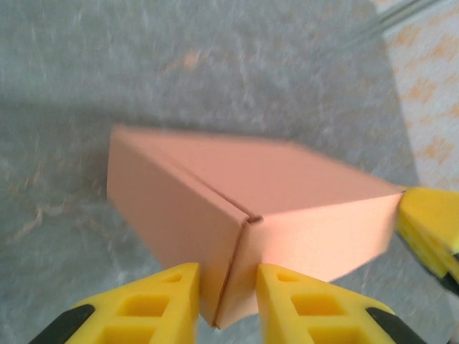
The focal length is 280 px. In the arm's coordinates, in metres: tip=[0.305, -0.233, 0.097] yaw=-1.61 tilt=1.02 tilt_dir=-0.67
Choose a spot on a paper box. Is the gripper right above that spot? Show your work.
Paper box: pixel (230, 204)
Where the gripper would land: (229, 277)
Gap right in the image: about -0.008 m
Gap up in the image: about 0.022 m
Image right, in the arm's axes = (cos(yaw), sin(yaw)) = (cos(-1.61), sin(-1.61)) = (-0.039, -0.999)
Image up, in the arm's axes = (-sin(yaw), cos(yaw)) = (0.999, -0.039)
Move = gap right * image right + gap up * image up = -0.008 * (-0.039, -0.999) + 0.022 * (0.999, -0.039) = (0.022, 0.007) m
New position = tip + move = (0.305, -0.233) + (0.022, 0.007) = (0.327, -0.226) m
Distance to move = sqrt(0.022^2 + 0.007^2) = 0.023 m
Lined up (within 0.02 m)? 0.023 >= 0.02, so no
